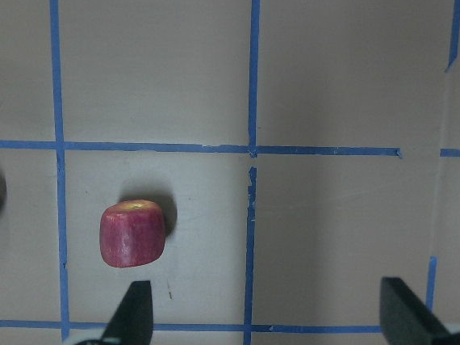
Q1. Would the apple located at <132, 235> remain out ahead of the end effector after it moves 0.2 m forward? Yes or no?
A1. yes

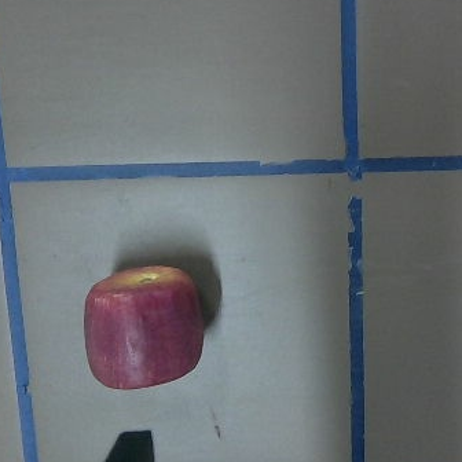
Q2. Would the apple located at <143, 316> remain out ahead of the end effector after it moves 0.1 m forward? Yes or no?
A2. yes

